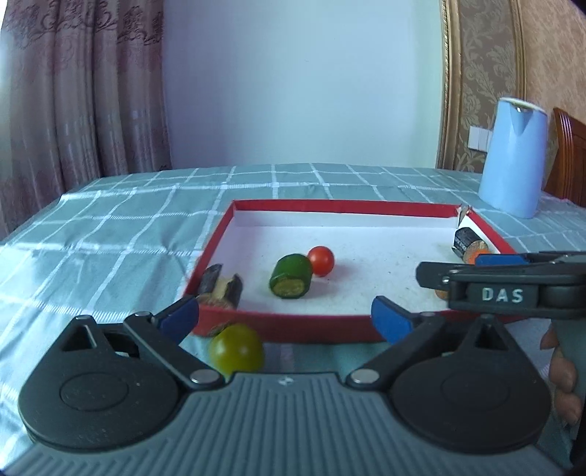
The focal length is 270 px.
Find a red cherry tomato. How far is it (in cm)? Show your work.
Position in the image: (320, 256)
Edges: (317, 246), (327, 274)
Apparent size = √((327 - 317)² + (274 - 246)²) = 30 px
Physical size ≈ 2.7 cm
Depth = focal length × physical size / apparent size = 270 × 2.7 / 30 = 24.3 cm
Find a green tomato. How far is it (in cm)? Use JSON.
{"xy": [237, 349], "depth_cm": 14.5}
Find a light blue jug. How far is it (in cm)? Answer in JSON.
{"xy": [511, 181], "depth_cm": 38.7}
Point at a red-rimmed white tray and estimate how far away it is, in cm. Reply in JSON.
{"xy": [379, 242], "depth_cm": 30.3}
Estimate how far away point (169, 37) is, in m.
0.952
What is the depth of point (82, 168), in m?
0.690
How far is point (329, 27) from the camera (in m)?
0.856
